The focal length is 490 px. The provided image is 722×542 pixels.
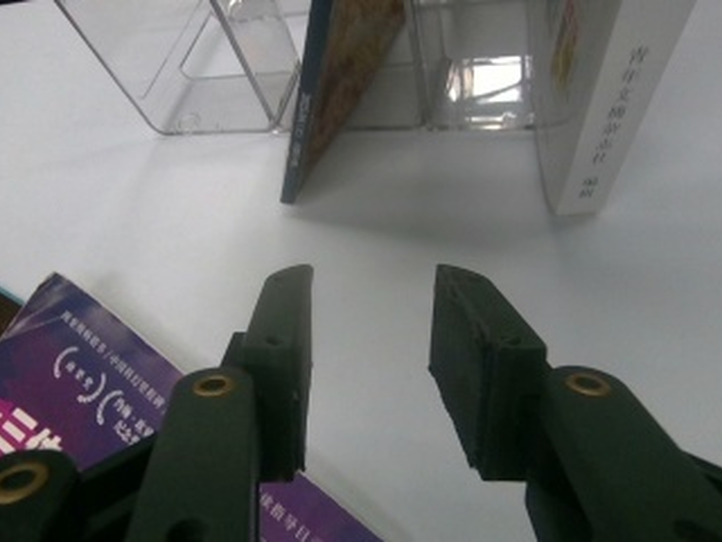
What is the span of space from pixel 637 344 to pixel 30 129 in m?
0.372

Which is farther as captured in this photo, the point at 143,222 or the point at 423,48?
the point at 143,222

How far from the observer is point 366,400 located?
17.8cm

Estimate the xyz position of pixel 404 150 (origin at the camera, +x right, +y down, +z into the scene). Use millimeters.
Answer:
(20, -57, 234)

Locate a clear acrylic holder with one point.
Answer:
(190,57)

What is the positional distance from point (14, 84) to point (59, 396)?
29.6 cm

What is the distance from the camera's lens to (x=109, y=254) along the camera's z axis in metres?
0.244

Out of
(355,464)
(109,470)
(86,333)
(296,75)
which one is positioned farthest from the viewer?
(296,75)

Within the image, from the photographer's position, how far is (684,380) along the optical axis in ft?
0.526

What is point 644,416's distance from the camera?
0.064 m

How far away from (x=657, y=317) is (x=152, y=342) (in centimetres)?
19.7

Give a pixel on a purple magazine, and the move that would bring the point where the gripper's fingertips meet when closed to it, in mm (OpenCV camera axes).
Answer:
[75, 389], offset (-113, 40, 71)

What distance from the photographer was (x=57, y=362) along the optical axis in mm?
192

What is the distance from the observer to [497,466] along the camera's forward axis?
0.258 feet

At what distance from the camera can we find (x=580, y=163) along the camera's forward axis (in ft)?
0.552

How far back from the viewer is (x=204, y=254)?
23.0cm

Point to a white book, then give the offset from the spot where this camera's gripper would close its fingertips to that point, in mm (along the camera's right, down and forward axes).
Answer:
(608,91), offset (68, -58, 30)

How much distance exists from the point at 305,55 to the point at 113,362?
0.443ft

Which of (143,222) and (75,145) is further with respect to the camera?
(75,145)

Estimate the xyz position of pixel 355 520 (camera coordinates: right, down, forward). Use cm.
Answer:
(-0.2, 7.7, 15.1)
